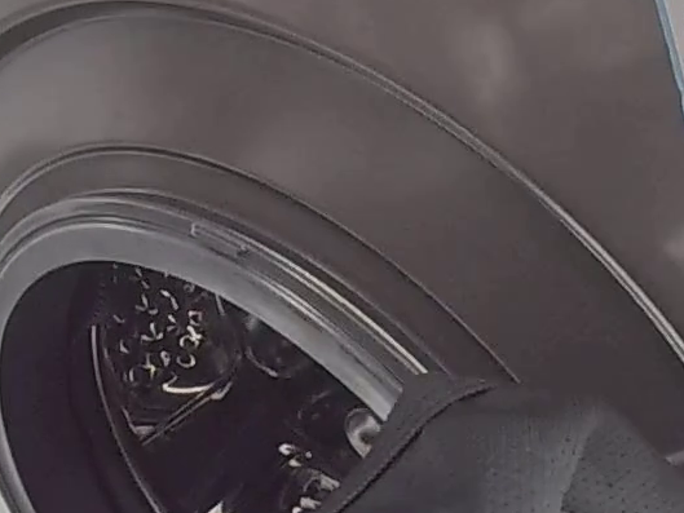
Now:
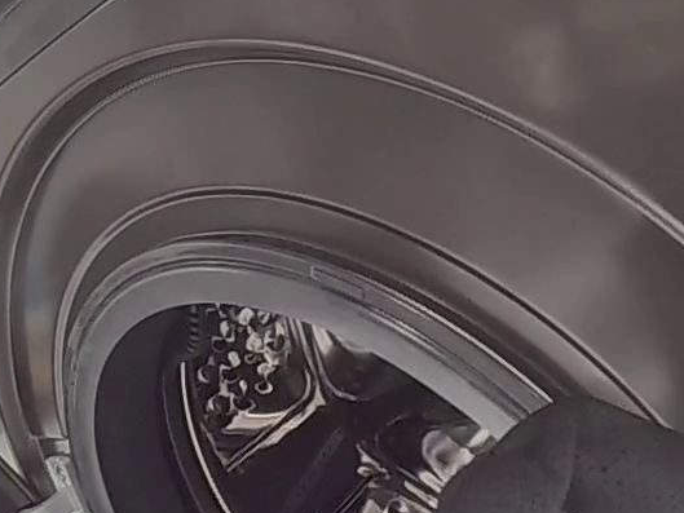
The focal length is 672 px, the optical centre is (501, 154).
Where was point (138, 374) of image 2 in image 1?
[48, 335]
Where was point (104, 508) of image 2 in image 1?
[8, 470]
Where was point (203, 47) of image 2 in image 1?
[98, 1]
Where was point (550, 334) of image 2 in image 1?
[419, 298]
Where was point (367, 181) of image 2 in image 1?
[247, 139]
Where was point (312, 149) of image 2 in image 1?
[196, 105]
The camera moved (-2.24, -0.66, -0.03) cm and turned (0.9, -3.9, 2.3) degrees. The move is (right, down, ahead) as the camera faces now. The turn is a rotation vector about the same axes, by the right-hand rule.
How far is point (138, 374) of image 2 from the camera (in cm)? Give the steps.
In image 1: (48, 335)
Lens distortion: too large to triangulate
Depth ≈ 31.1 cm
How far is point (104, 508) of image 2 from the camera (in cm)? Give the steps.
In image 1: (8, 470)
Lens distortion: too large to triangulate
Depth ≈ 30.6 cm
